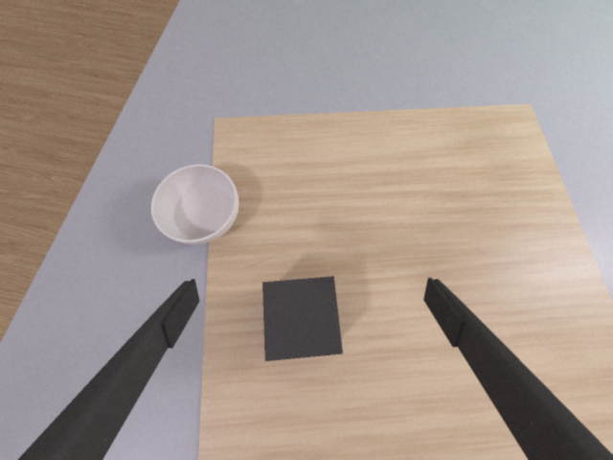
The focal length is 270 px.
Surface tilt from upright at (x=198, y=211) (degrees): 90
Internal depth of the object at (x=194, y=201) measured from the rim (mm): 20
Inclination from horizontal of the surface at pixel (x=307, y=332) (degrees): 0
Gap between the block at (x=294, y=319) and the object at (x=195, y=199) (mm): 54
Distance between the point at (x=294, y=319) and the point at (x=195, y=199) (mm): 136
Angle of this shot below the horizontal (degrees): 72
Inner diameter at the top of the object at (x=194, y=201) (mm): 62
